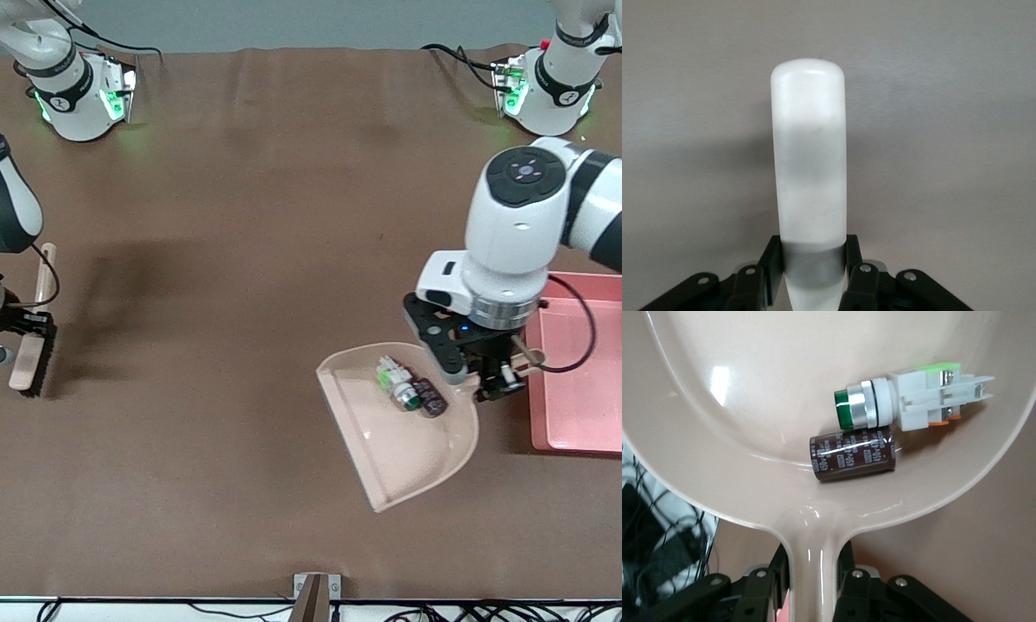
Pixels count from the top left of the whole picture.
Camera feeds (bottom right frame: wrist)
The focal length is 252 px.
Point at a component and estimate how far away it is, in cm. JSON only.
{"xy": [913, 398], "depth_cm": 14.2}
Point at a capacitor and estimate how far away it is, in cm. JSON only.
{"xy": [852, 454], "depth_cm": 16.5}
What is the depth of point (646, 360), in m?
0.147
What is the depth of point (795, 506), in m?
0.160
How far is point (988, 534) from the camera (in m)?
0.372
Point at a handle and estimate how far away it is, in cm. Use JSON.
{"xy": [813, 556], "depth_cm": 13.4}
